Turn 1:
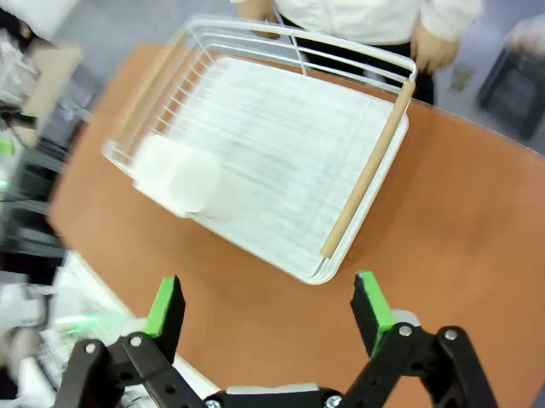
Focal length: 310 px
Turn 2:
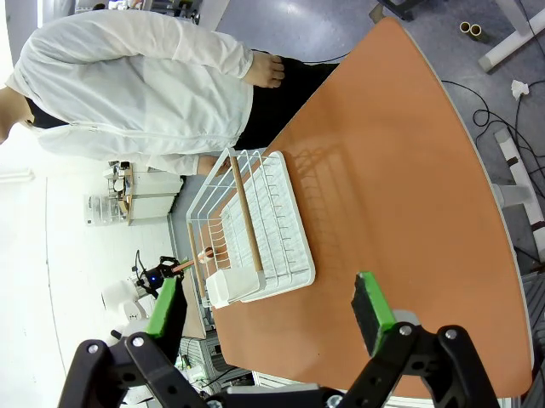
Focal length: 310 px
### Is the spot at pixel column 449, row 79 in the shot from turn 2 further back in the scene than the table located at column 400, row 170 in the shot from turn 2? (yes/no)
Yes

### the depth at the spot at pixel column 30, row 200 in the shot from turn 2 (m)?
3.158 metres

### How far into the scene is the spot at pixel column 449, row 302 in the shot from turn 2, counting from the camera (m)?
0.377 metres

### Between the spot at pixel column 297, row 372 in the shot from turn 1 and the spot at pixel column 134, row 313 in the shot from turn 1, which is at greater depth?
The spot at pixel column 134, row 313 in the shot from turn 1

